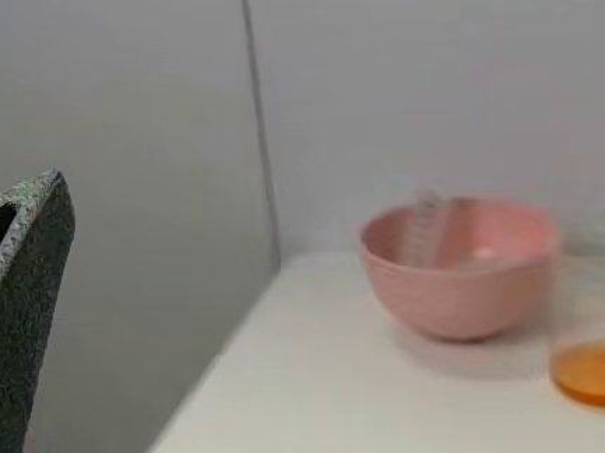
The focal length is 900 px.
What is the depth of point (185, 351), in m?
0.94
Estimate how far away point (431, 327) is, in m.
0.65
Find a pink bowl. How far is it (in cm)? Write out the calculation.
Position in the image: (460, 304)
Endpoints: (366, 269), (552, 269)
Apparent size = 552 − 366 = 186 px
True size ≈ 12.9 cm
Depth = focal length × true size / apparent size = 900 × 12.9 / 186 = 62.4 cm
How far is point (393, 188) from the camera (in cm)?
81.3
